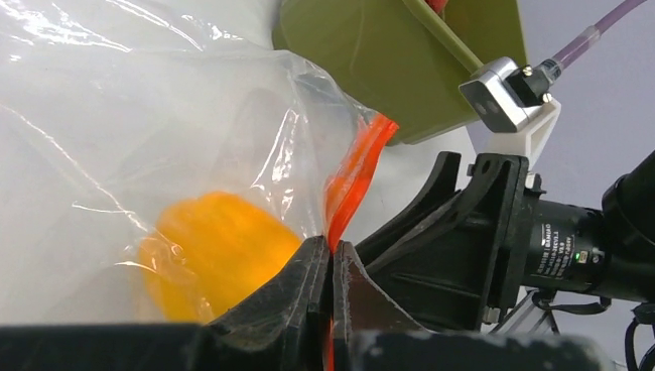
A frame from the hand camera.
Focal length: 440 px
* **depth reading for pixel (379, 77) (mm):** 439
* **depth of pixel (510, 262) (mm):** 230
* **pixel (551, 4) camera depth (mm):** 678
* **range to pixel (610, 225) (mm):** 244
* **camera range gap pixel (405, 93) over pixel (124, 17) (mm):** 95
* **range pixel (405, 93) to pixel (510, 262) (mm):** 263
